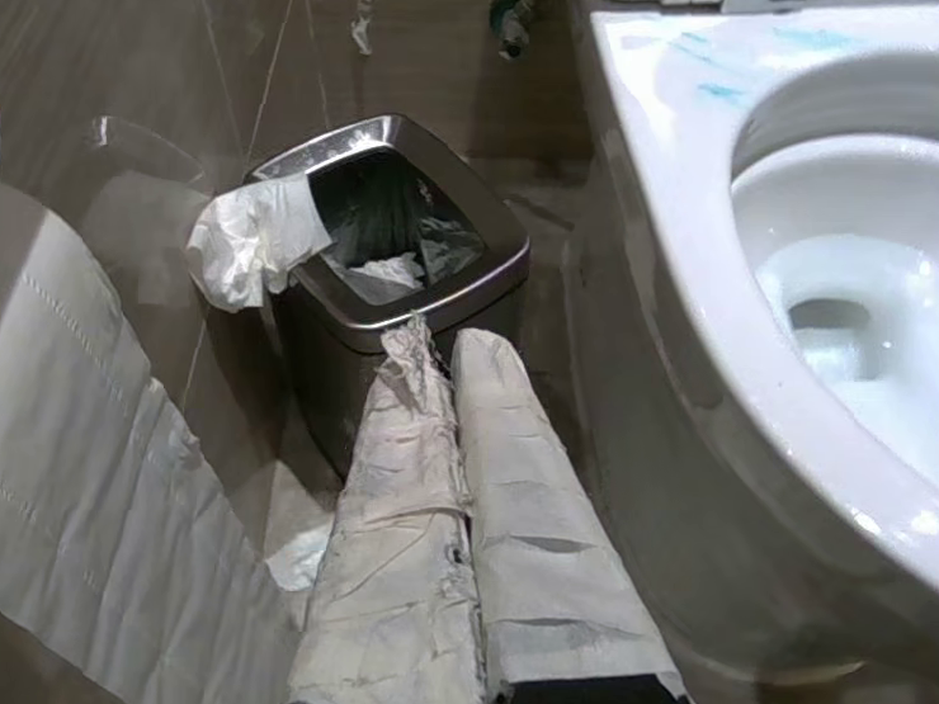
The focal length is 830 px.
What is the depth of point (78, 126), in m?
0.42
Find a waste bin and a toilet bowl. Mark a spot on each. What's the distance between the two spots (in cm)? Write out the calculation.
Waste bin: pixel (425, 256), depth ≈ 76.4 cm
Toilet bowl: pixel (877, 244), depth ≈ 63.0 cm
Difference in the image plane ≈ 33.8 cm
Depth difference = 76.4 − 63.0 = 13.4 cm
Straight-line distance = √(difference in the image plane² + depth difference²) = √(33.8² + 13.4²) = 36.4 cm
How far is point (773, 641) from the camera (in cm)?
68.3
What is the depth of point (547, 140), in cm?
111.0
